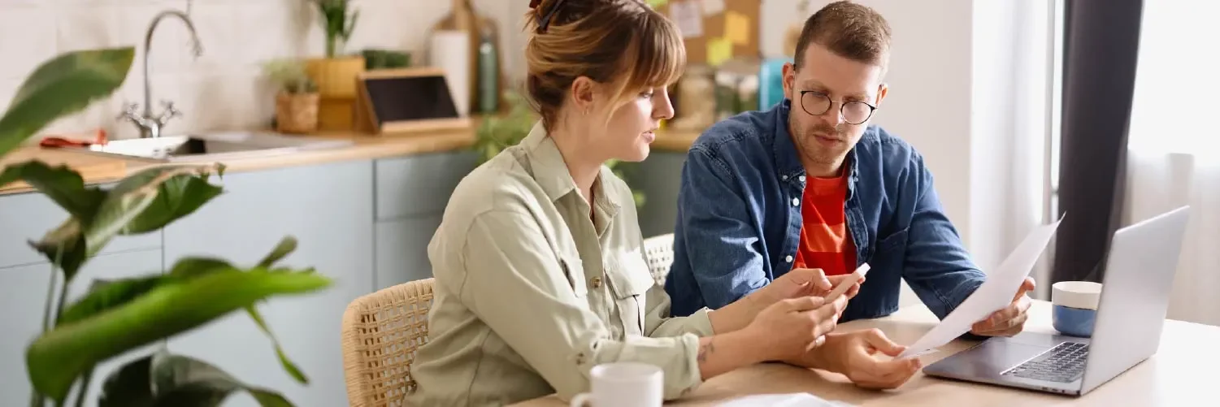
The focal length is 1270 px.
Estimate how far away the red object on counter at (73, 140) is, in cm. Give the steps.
Edges: (39, 145), (107, 136)
Physical size ≈ 16.0 cm
Apparent size = √((107 − 39)² + (145 − 136)²) = 69 px
Depth = focal length × physical size ÷ apparent size = 1270 × 16.0 ÷ 69 = 294.5 cm
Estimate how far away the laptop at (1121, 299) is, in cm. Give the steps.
Edges: (944, 378), (1188, 206)
Physical size ≈ 37.5 cm
Apparent size = √((1188 − 944)² + (378 − 206)²) = 299 px
Depth = focal length × physical size ÷ apparent size = 1270 × 37.5 ÷ 299 = 159.3 cm
